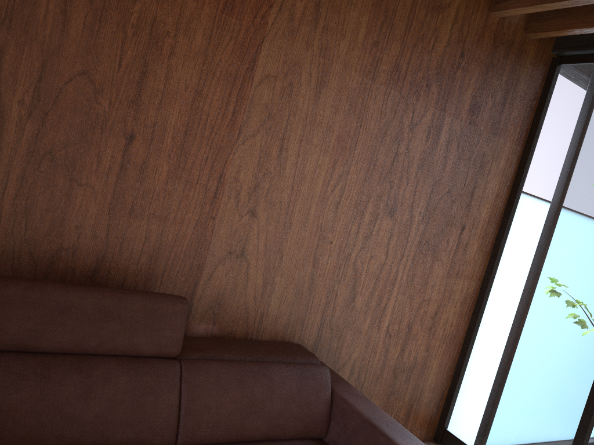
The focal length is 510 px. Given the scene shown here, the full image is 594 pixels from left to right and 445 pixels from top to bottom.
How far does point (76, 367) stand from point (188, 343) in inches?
17.6

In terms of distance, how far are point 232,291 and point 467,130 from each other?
4.69ft

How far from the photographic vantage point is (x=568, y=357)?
2469mm

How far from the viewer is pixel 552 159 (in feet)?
8.93

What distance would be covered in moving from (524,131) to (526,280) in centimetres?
82

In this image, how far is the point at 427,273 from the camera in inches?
105

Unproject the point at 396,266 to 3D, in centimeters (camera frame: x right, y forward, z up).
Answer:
(45, 255, -21)

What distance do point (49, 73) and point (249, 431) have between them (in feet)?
4.47

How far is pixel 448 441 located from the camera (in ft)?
9.60

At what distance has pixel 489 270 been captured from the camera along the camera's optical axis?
9.50 feet

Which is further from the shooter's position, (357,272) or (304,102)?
(357,272)

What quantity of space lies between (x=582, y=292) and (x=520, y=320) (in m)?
0.36

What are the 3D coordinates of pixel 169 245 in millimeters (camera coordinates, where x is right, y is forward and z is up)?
(-510, 1923, -77)

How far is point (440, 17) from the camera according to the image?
2353 mm

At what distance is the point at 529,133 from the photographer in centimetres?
284

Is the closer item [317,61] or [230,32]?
[230,32]

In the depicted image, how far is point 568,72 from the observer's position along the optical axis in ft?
8.98

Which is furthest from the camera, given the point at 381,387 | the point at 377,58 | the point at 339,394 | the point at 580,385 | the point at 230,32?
the point at 381,387

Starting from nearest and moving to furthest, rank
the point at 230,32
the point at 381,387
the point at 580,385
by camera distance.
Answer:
the point at 230,32 < the point at 580,385 < the point at 381,387

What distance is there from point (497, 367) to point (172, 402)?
1.83m

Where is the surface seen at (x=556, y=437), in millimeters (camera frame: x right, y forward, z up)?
(1193, 2448, -1009)

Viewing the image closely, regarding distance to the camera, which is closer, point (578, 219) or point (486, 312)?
point (578, 219)

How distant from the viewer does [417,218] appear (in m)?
2.55
